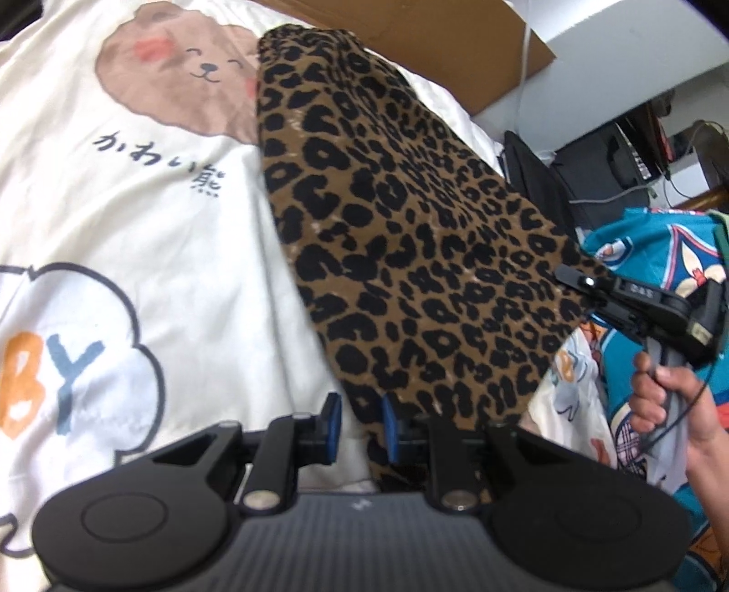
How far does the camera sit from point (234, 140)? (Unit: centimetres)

approximately 19.8 centimetres

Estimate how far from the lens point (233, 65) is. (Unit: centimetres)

approximately 20.8 centimetres

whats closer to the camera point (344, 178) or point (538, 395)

point (344, 178)

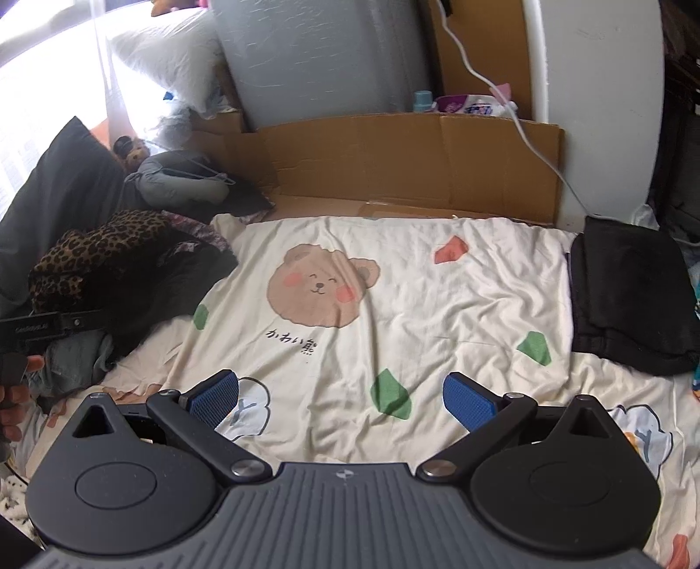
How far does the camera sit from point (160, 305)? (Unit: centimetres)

approximately 58.7 centimetres

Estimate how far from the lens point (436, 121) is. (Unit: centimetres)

approximately 54.8 centimetres

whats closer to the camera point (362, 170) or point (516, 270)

point (516, 270)

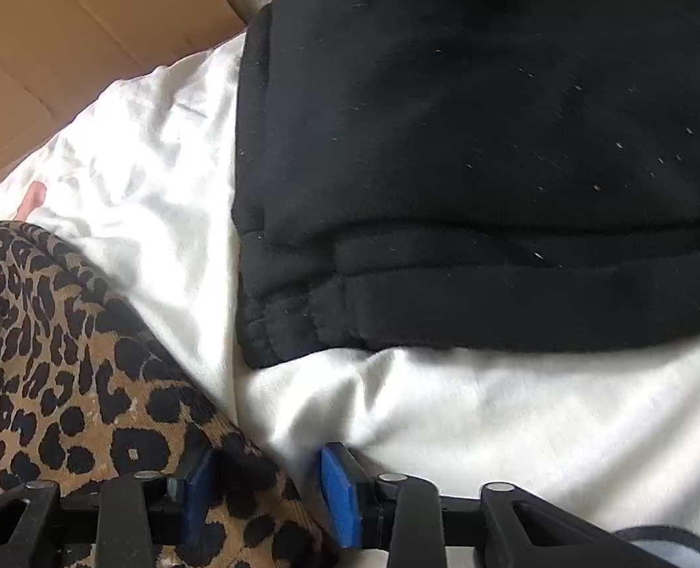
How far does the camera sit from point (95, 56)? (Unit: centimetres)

approximately 36.8 centimetres

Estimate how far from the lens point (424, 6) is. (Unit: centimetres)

approximately 18.0 centimetres

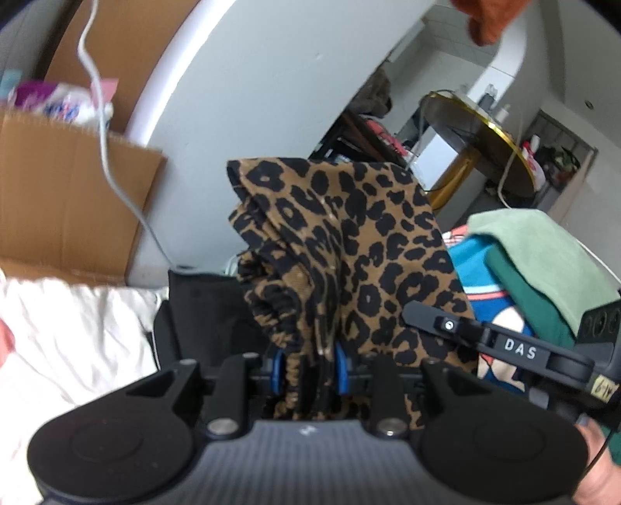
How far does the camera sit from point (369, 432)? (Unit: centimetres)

approximately 6.1 centimetres

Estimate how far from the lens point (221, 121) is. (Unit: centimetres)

approximately 31.2 centimetres

